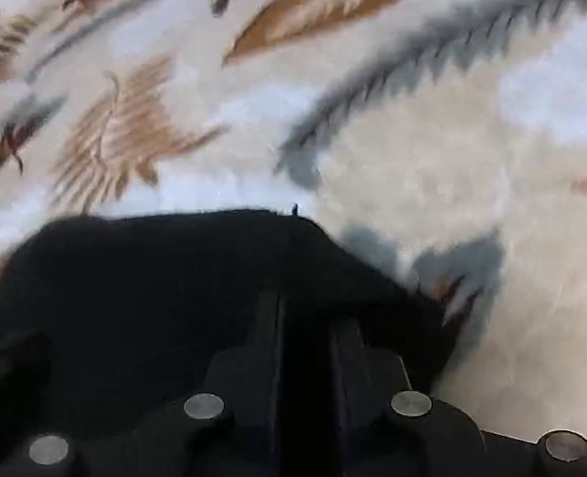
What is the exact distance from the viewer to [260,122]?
289mm

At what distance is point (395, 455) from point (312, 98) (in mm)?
239

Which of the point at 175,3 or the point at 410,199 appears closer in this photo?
the point at 410,199

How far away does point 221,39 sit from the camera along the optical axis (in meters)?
0.369

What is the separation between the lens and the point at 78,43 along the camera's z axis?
47.4 centimetres

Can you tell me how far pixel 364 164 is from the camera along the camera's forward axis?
242 mm

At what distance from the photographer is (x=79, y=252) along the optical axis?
21.4 centimetres

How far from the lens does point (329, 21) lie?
32.9cm

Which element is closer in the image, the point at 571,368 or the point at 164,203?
the point at 571,368

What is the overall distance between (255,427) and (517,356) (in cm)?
11.7

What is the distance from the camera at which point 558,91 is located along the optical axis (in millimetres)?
215

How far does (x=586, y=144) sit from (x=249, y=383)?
0.182 metres

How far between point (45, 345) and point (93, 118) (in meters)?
0.242

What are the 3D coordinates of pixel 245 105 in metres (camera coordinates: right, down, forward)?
(-0.030, -0.081, 0.304)

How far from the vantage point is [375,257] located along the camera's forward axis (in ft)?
0.695

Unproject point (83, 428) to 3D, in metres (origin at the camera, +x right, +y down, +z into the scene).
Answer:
(-0.071, 0.067, 0.156)

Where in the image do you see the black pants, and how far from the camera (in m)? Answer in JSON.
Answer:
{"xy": [157, 284], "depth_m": 0.185}

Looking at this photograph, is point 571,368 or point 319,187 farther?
point 319,187
